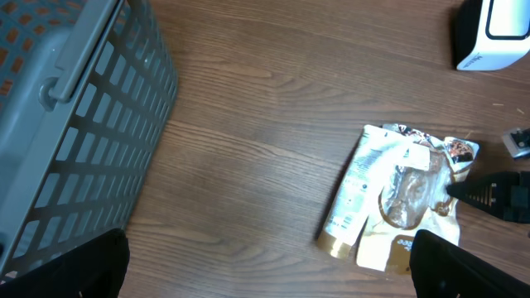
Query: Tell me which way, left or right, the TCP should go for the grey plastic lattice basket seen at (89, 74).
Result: Left.
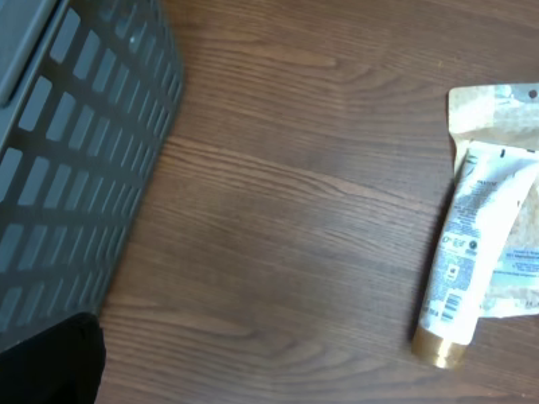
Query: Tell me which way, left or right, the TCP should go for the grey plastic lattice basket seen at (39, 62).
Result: Left.
